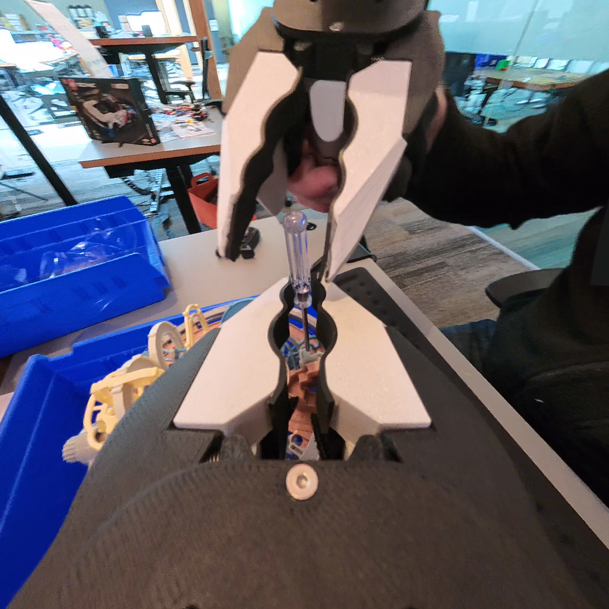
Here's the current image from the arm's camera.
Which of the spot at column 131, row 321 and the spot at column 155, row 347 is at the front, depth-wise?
Closer: the spot at column 155, row 347
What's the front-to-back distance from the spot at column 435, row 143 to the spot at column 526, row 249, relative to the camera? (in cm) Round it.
Something like 149 centimetres.
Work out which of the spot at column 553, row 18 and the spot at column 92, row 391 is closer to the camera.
The spot at column 92, row 391 is nearer the lens.
